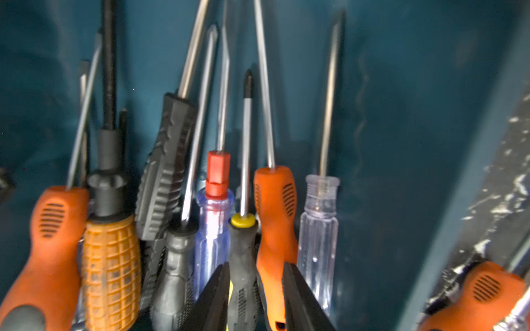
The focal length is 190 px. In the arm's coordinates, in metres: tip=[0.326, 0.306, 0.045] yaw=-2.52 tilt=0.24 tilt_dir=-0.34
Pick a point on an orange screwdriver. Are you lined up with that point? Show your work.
Orange screwdriver: pixel (39, 302)
Going straight down, the gripper lands at: (261, 262)
Offset right in the picture ≈ -0.104 m
Offset up in the picture ≈ -0.009 m
Picture right, in the arm's axes = (cos(yaw), sin(yaw)) = (cos(-2.52), sin(-2.52)) = (-0.813, -0.582)
Picture up, in the arm's axes = (-sin(yaw), cos(yaw)) = (0.582, -0.813)
Move = offset right × picture right + offset up × picture up = -0.104 × (-0.813, -0.582) + (-0.009) × (0.582, -0.813) = (0.079, 0.068) m
Target = tip + move = (0.326, 0.306) + (0.079, 0.068) = (0.405, 0.374) m
Distance to move = √(0.079² + 0.068²) = 0.104 m
Lined up (within 0.02 m)? 0.104 ≥ 0.02, so no
